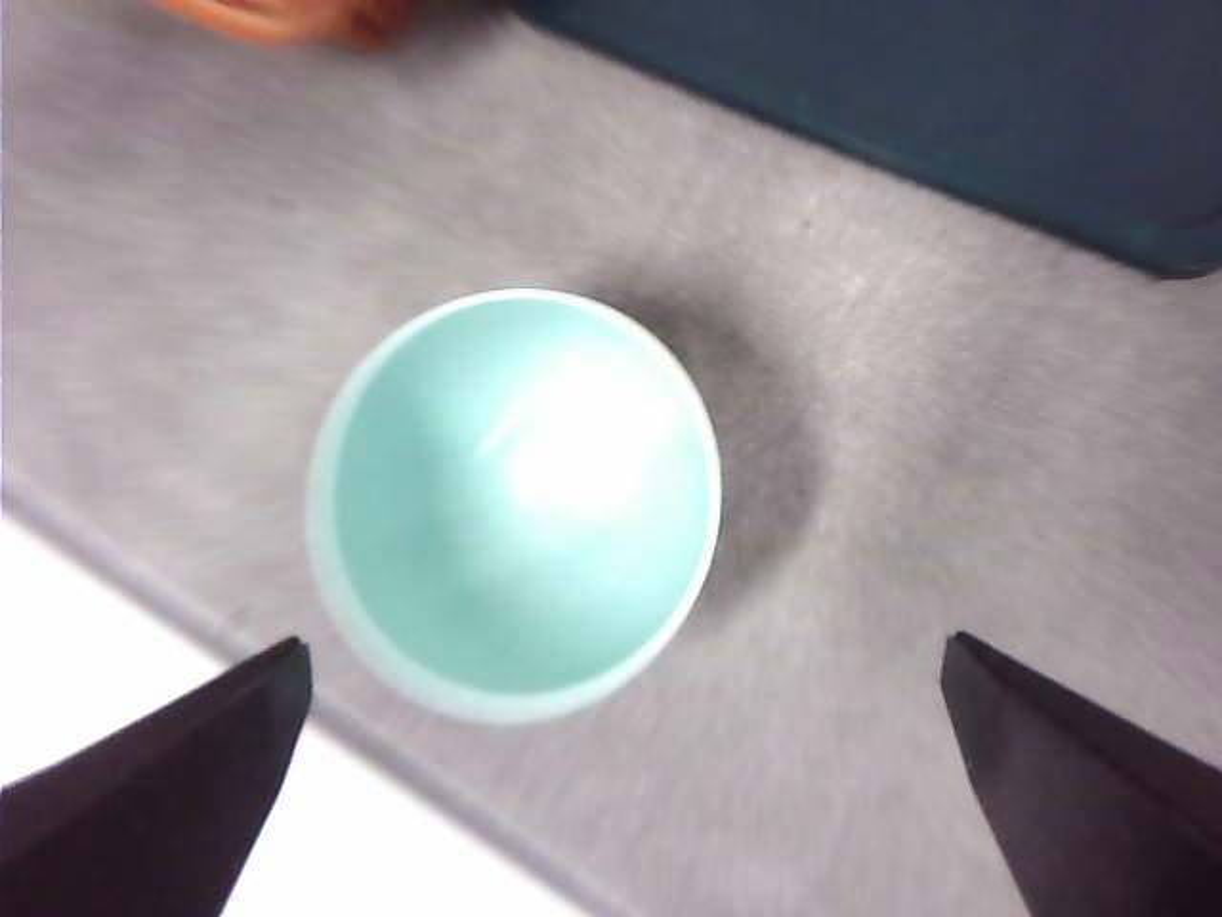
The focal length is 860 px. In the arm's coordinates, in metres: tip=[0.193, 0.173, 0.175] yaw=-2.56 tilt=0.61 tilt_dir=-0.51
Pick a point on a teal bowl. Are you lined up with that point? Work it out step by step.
Teal bowl: at (518, 501)
Going straight down, the gripper lands at: (776, 627)
Gap right in the image ≈ -0.086 m
Gap up in the image ≈ 0.040 m
Image right, in the arm's axes = (cos(yaw), sin(yaw)) = (cos(-2.56), sin(-2.56)) = (-0.836, -0.549)
Image up, in the arm's axes = (-sin(yaw), cos(yaw)) = (0.549, -0.836)
Move = gap right × image right + gap up × image up = -0.086 × (-0.836, -0.549) + 0.040 × (0.549, -0.836) = (0.094, 0.014) m
Goal = tip + move = (0.193, 0.173) + (0.094, 0.014) = (0.287, 0.187) m
Length of the move = √(0.094² + 0.014²) = 0.095 m
Lined up (within 0.02 m)? 0.095 ≥ 0.02, so no
